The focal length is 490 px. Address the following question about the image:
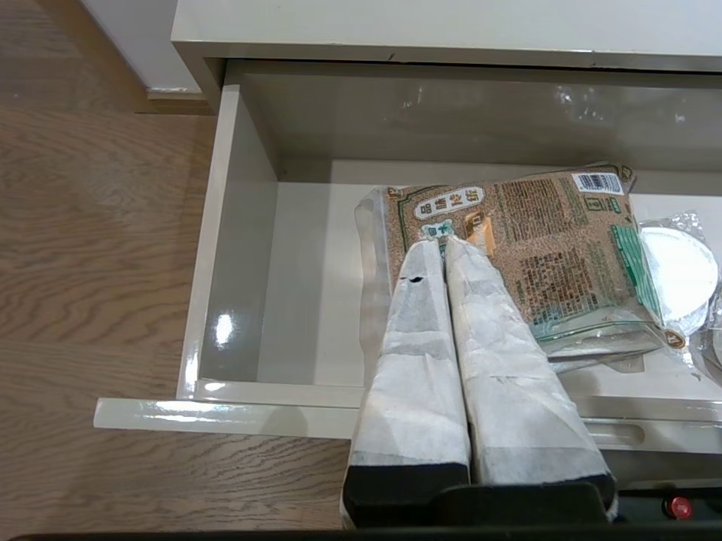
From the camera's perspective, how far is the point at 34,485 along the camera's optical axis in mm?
927

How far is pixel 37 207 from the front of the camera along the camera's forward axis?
1.072 metres

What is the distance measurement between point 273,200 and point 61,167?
2.515 feet

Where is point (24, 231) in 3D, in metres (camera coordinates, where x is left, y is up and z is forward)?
(0.688, 0.080, 1.059)

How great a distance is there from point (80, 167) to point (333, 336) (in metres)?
0.847

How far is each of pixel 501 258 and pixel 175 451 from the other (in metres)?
0.723

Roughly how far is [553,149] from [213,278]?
37.6 cm

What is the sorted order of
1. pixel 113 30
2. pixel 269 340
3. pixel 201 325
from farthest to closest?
pixel 113 30 > pixel 269 340 > pixel 201 325

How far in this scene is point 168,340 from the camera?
963 millimetres

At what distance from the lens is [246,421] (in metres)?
0.372

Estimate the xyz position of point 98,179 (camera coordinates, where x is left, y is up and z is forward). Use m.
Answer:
(0.551, 0.190, 1.077)

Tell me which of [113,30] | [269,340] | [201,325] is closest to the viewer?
[201,325]

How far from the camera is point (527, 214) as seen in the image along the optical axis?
0.496 m

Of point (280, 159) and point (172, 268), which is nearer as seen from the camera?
point (280, 159)

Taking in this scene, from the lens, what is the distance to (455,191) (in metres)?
0.530

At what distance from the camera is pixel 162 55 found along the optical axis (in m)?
0.961

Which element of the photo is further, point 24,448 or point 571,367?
point 24,448

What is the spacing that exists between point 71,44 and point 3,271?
0.549 meters

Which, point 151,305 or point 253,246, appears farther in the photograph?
point 151,305

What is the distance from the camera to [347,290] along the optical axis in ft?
1.791

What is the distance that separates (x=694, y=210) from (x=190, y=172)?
0.917 meters

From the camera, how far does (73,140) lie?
3.653ft

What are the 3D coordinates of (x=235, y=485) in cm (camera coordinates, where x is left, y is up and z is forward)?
(22.3, -38.4, 88.7)
